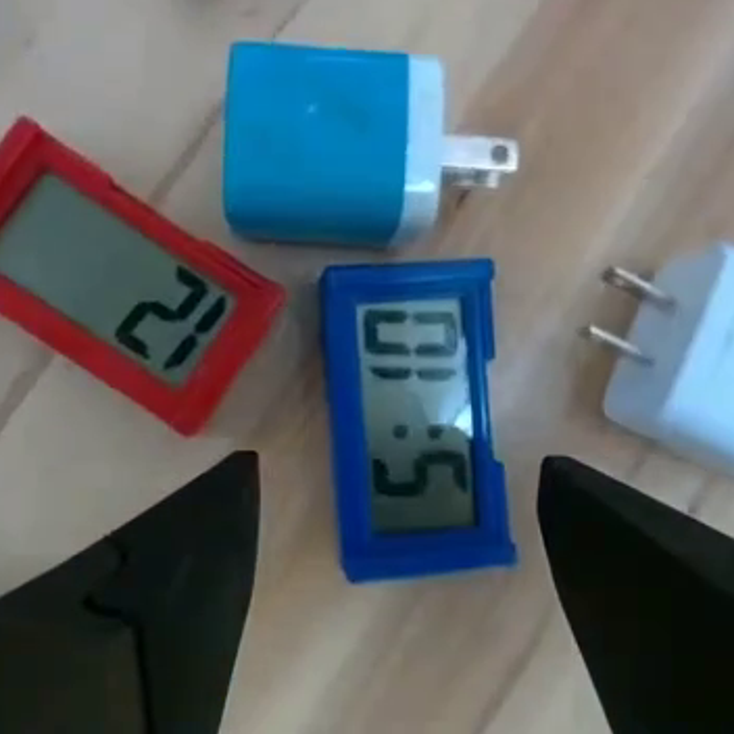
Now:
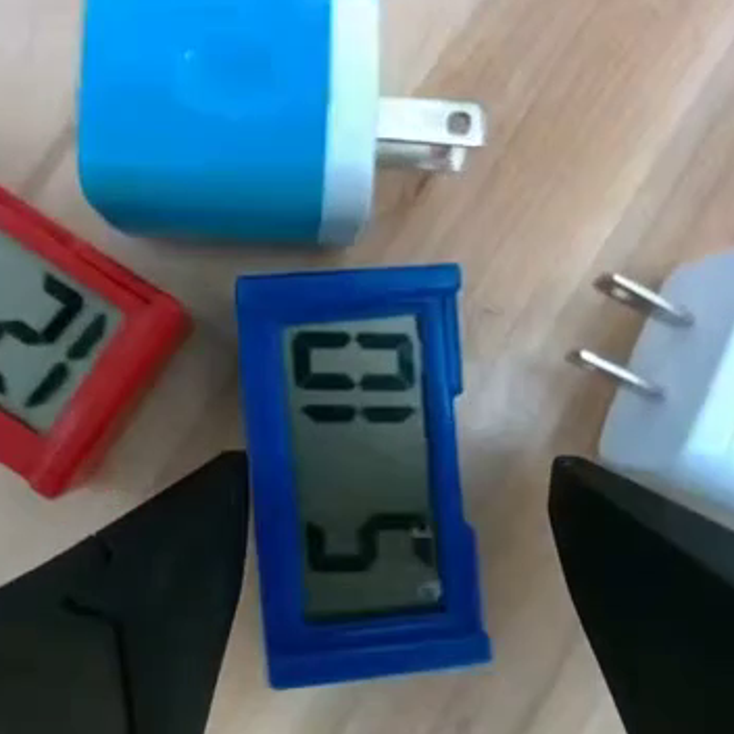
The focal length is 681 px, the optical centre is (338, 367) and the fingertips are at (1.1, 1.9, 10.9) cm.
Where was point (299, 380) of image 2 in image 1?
[368, 347]
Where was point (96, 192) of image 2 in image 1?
[230, 206]
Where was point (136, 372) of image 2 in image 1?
[248, 342]
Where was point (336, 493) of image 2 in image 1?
[396, 434]
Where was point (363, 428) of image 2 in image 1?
[417, 384]
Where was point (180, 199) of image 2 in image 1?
[292, 210]
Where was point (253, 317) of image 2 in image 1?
[336, 299]
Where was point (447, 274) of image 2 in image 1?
[484, 266]
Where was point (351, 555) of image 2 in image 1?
[408, 483]
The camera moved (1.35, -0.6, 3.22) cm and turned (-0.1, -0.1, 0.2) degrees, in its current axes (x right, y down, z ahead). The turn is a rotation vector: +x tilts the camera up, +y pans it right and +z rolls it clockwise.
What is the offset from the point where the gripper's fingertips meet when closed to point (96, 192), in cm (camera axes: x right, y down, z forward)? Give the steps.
Same point in image 1: (230, 206)
Lens distortion: small
Corrected for the turn = (230, 206) rotated by (0.1, 0.1, -0.2) degrees = (231, 205)
Parallax in x = 231 - 96 = 135 px
Pixels from centre = 231 - 338 = -107 px
Depth = (focal length × move right - pixels from centre × move ahead) / parallax = (681 × 1.35 - (-107) × 3.22) / 135 = (919.35 - (-344.54)) / 135 = 1263.89 / 135 = 9.4 cm
Right of the camera = (x - centre x) × depth / focal length = (96 - 338) × 9.4 / 681 = -3.3 cm
Down from the camera = (y - centre y) × depth / focal length = (192 - 367) × 9.4 / 681 = -2.4 cm
Offset = (right, down, depth) - fingertips = (-3.3, -2.4, 9.4) - (1.1, 1.9, 10.9) = (-4.4, -4.3, -1.5) cm
Is that point where the fingertips would close? no
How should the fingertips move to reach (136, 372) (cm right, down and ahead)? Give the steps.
Same point in image 1: (248, 342)
Lens distortion: small
Corrected for the turn = (248, 342) rotated by (0.1, 0.1, -0.2) degrees = (249, 341)
Parallax in x = 249 - 136 = 113 px
Pixels from centre = 249 - 338 = -89 px
Depth = (focal length × move right - pixels from centre × move ahead) / parallax = (681 × 1.35 - (-89) × 3.22) / 113 = (919.35 - (-286.58)) / 113 = 1205.93 / 113 = 10.7 cm
Right of the camera = (x - centre x) × depth / focal length = (136 - 338) × 10.7 / 681 = -3.2 cm
Down from the camera = (y - centre y) × depth / focal length = (372 - 367) × 10.7 / 681 = 0.1 cm
Offset = (right, down, depth) - fingertips = (-3.2, 0.1, 10.7) - (1.1, 1.9, 10.9) = (-4.3, -1.8, -0.2) cm
Is that point where the fingertips would close? maybe
